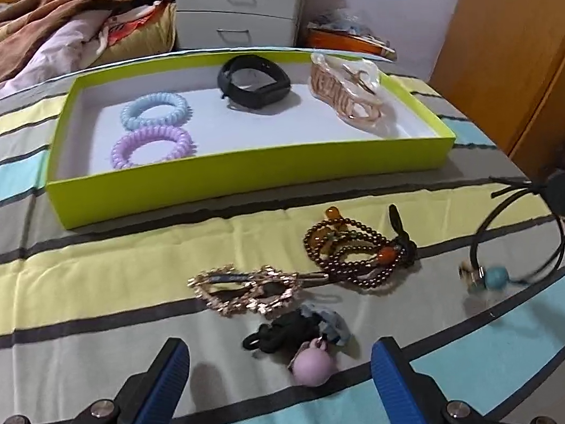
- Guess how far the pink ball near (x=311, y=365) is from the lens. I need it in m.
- About 0.118 m
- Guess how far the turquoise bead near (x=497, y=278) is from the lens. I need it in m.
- About 0.139 m
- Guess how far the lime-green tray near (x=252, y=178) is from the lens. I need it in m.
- About 0.180 m
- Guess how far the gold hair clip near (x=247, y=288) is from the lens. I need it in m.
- About 0.151 m
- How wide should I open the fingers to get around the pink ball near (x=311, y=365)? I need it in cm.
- About 1.7 cm
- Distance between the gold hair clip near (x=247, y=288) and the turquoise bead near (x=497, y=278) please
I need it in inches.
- About 4.9 in
